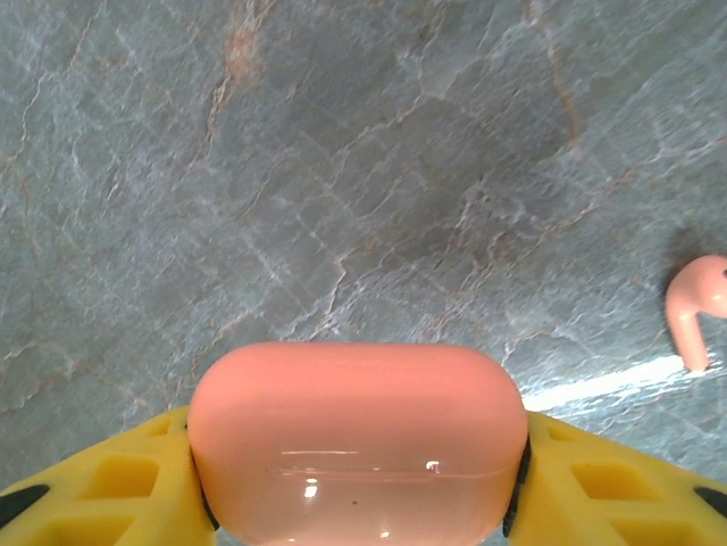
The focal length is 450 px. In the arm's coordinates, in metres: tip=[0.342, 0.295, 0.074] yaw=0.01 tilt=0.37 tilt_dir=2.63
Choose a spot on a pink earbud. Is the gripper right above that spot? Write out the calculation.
Pink earbud: pixel (692, 312)
Spot straight below the gripper: (369, 436)
Gap right in the image ~ 0.070 m
Gap up in the image ~ 0.017 m
Image right, in the arm's axes = (cos(yaw), sin(yaw)) = (cos(0.01), sin(0.01)) = (1.000, 0.010)
Image up, in the arm's axes = (-sin(yaw), cos(yaw)) = (-0.010, 1.000)
Move = gap right * image right + gap up * image up = 0.070 * (1.000, 0.010) + 0.017 * (-0.010, 1.000) = (0.070, 0.018) m
Target = tip + move = (0.342, 0.295) + (0.070, 0.018) = (0.412, 0.313) m
Length of the move = sqrt(0.070**2 + 0.018**2) = 0.072 m
Lined up (within 0.02 m)? 0.072 >= 0.02, so no
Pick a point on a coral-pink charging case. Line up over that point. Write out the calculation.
Coral-pink charging case: pixel (358, 438)
Spot straight below the gripper: (369, 436)
Gap right in the image ~ 0.005 m, after correcting for the viewing angle (in raw pixels, the point is left of the landing spot)
Gap up in the image ~ 0.015 m
Image right, in the arm's axes = (cos(yaw), sin(yaw)) = (cos(0.01), sin(0.01)) = (1.000, 0.010)
Image up, in the arm's axes = (-sin(yaw), cos(yaw)) = (-0.010, 1.000)
Move = gap right * image right + gap up * image up = 0.005 * (1.000, 0.010) + 0.015 * (-0.010, 1.000) = (0.005, 0.015) m
Target = tip + move = (0.342, 0.295) + (0.005, 0.015) = (0.347, 0.310) m
Length of the move = sqrt(0.005**2 + 0.015**2) = 0.016 m
Lined up already (within 0.02 m)? 0.016 < 0.02, so yes
